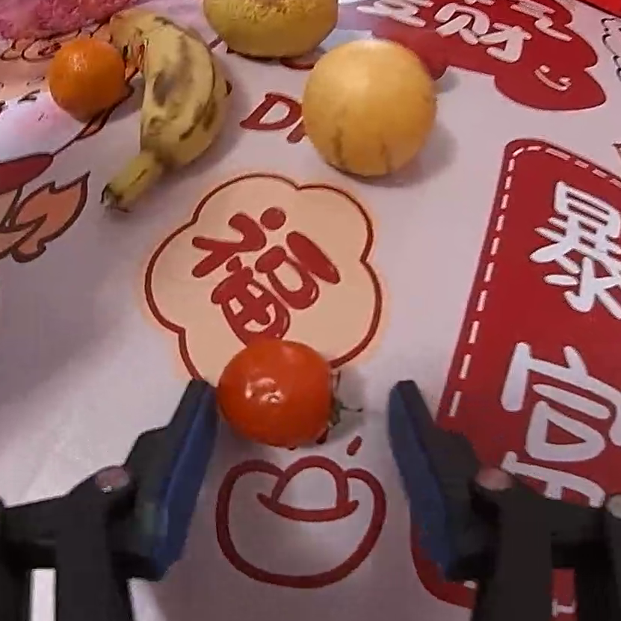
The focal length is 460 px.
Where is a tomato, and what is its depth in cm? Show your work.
Pixel: (276, 387)
Opposite edges: (217, 393), (332, 393)
Apparent size = 332 - 217 = 115 px
Real size: about 2.9 cm
Distance = focal length * real size / apparent size = 460 * 2.9 / 115 = 11.6 cm
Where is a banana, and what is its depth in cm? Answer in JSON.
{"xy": [185, 90], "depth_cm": 16.5}
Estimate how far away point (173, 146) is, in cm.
16.2
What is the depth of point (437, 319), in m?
0.14
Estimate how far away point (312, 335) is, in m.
0.14
